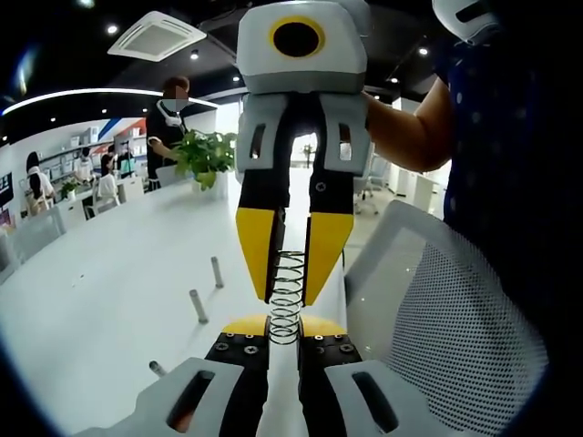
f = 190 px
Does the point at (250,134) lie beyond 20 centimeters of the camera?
No.
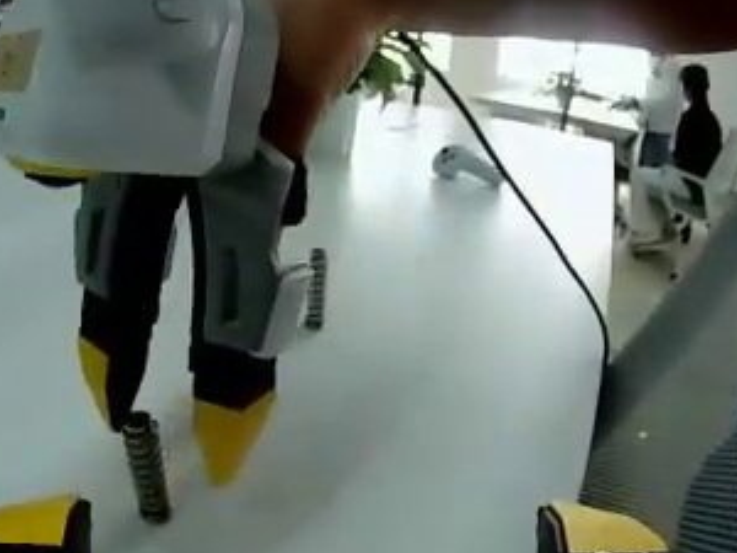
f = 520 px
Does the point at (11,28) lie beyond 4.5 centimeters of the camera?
Yes.
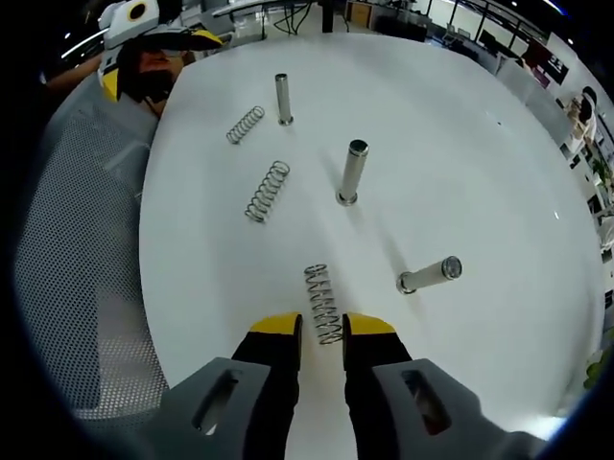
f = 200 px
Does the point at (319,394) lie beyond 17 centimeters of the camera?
No.
